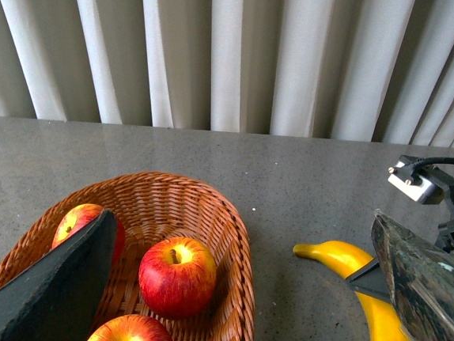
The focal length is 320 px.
Prompt: Sweeping your eyes left to right across the picture, which one do you see second, the banana or the red apple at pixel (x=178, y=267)?
Response: the banana

Prompt: If you subtract the horizontal image position of the banana from that of the red apple, measured from the left edge, is the result positive?
Response: no

